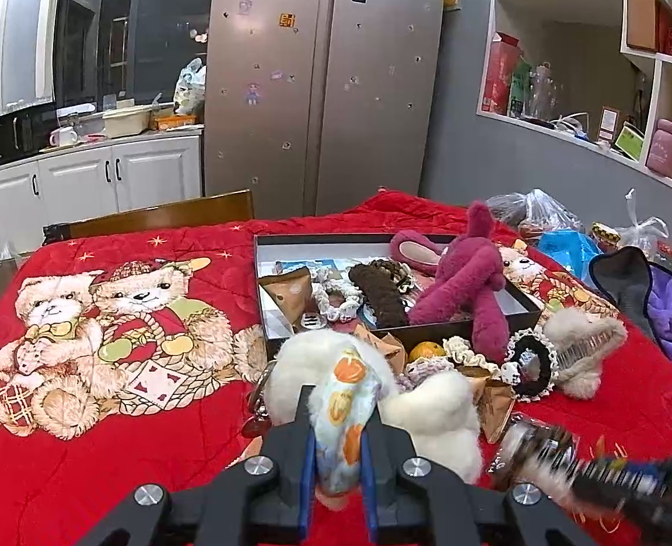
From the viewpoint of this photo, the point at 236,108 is 45.8 inches away.
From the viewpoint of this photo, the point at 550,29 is 35.9 inches away.
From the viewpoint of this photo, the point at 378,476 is 2.9 inches away.
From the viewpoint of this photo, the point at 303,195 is 55.4 inches away.
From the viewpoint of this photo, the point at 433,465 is 2.9 inches away.
